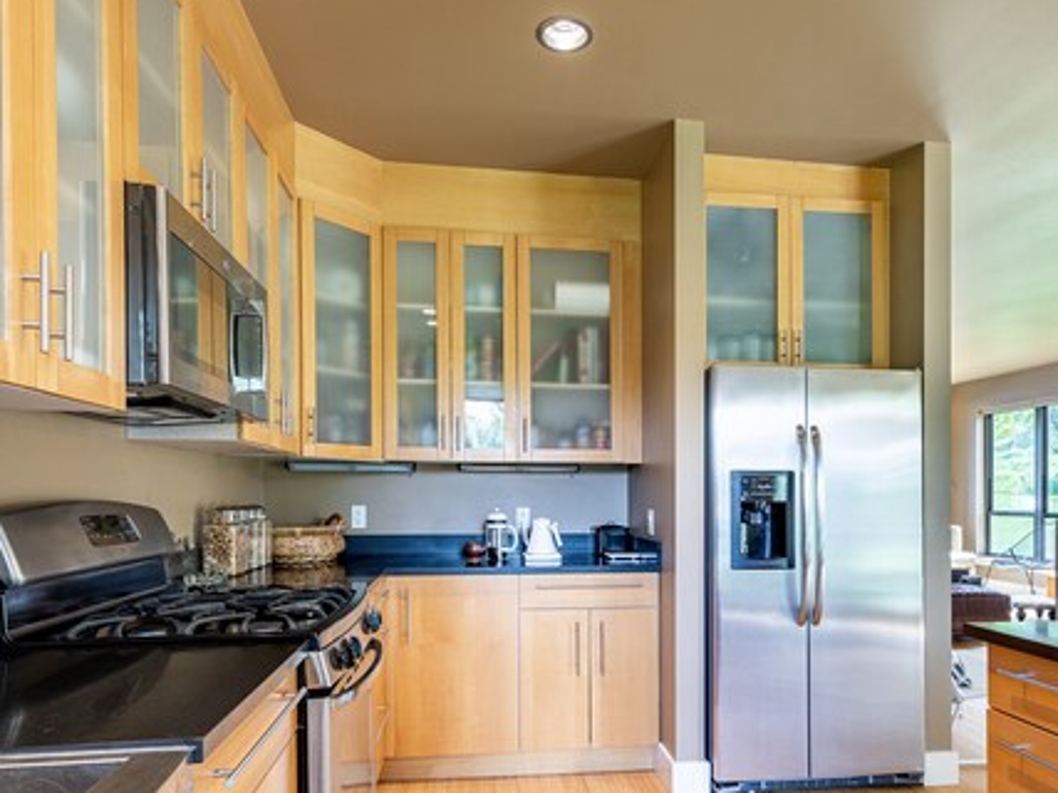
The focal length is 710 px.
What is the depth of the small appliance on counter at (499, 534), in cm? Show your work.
Edges: (497, 509), (497, 565)
Actual span ≈ 26.8 cm
Apparent span = 565 - 509 = 56 px
Depth = focal length × actual span / apparent span = 710 × 26.8 / 56 = 339.8 cm
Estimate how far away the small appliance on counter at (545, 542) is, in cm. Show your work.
Edges: (543, 517), (543, 567)
Actual span ≈ 22.5 cm
Apparent span = 567 - 517 = 50 px
Depth = focal length × actual span / apparent span = 710 × 22.5 / 50 = 319.5 cm
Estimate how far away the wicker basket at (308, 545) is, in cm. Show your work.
Edges: (271, 546), (345, 544)
Actual span ≈ 30.7 cm
Apparent span = √((345 - 271)² + (546 - 544)²) = 74 px
Depth = focal length × actual span / apparent span = 710 × 30.7 / 74 = 294.6 cm
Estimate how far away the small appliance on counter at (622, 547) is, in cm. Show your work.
Edges: (593, 543), (658, 545)
Actual span ≈ 30.8 cm
Apparent span = √((658 - 593)² + (545 - 543)²) = 65 px
Depth = focal length × actual span / apparent span = 710 × 30.8 / 65 = 336.4 cm
